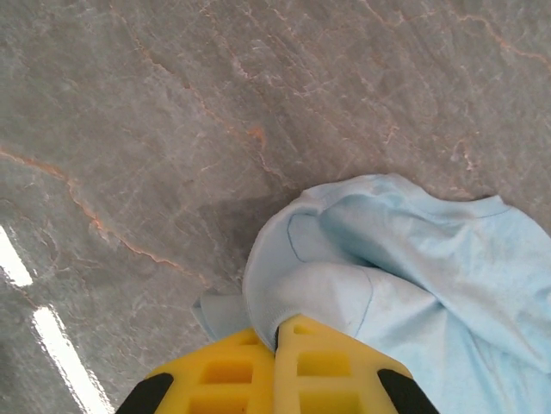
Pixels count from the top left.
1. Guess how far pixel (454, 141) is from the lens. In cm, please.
36.7 centimetres
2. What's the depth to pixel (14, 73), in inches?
9.5 inches
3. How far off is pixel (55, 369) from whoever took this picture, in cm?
25.5 centimetres
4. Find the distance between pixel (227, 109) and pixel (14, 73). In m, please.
0.156 metres
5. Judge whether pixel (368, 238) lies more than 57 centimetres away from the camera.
no
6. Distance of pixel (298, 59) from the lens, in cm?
30.9 centimetres
